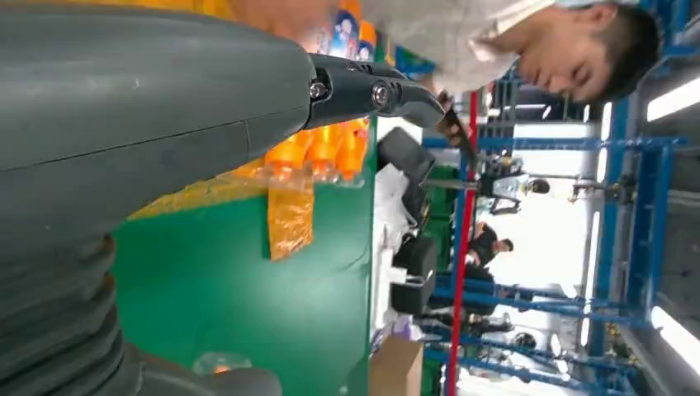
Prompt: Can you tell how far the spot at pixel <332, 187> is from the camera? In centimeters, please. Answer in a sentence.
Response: From the lens, the spot at pixel <332, 187> is about 74.4 centimeters away.

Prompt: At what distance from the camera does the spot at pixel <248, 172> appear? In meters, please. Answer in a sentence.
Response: The spot at pixel <248, 172> has a depth from the camera of 0.474 meters.

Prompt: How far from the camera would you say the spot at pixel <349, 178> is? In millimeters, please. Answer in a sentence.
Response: The distance between the lens and the spot at pixel <349, 178> is 689 millimeters.

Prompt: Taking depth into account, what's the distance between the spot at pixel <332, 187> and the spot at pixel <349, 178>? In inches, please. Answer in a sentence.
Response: From the spot at pixel <332, 187> to the spot at pixel <349, 178> it is 2.7 inches.

